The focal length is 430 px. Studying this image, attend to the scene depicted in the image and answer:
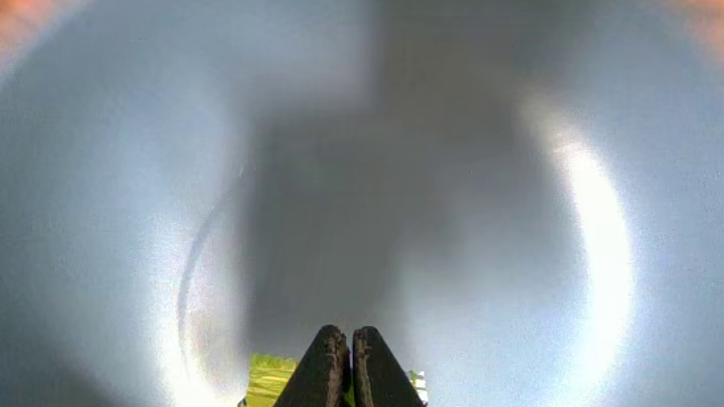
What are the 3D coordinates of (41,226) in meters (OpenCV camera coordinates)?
(-0.071, 0.005, 0.091)

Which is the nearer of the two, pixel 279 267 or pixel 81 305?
pixel 81 305

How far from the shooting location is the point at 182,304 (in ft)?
0.40

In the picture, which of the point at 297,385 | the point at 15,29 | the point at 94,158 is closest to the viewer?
the point at 297,385

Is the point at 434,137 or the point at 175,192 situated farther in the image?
the point at 434,137

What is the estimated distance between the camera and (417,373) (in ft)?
0.46

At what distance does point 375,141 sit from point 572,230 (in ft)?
0.23

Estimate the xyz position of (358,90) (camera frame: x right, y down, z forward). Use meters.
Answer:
(-0.001, -0.035, 0.133)

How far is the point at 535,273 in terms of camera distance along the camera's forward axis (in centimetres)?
14.3

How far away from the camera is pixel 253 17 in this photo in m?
0.11

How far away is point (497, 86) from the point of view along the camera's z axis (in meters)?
0.13

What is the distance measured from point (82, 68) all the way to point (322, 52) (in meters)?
0.06

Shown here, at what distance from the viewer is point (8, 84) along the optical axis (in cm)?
7.6

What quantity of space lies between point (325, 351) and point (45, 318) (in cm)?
6.9

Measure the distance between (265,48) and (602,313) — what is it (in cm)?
12.9

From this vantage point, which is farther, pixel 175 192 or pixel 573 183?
pixel 573 183

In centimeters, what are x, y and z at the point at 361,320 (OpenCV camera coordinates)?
(0.0, 3.7, 13.9)

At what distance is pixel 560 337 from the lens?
0.14 m

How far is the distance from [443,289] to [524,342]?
0.03 metres

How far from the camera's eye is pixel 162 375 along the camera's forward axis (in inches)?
4.72

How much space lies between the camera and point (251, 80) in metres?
0.12

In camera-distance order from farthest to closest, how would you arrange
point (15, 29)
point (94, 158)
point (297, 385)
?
point (15, 29)
point (94, 158)
point (297, 385)

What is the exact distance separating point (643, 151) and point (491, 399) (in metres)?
0.09
